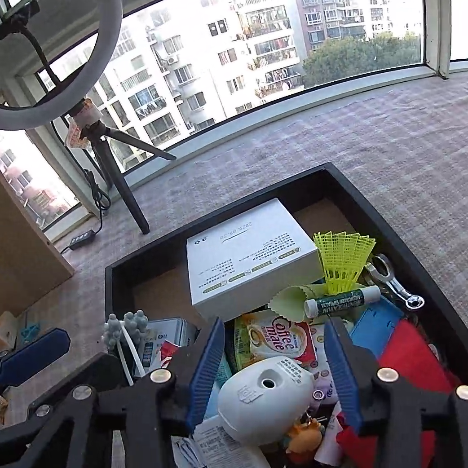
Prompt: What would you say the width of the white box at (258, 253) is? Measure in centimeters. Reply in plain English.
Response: The white box at (258, 253): about 11.8 centimetres.

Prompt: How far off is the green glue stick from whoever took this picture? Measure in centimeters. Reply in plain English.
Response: It's roughly 23.8 centimetres from the lens.

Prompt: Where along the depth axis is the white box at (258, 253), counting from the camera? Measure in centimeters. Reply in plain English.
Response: Its depth is about 25.5 centimetres.

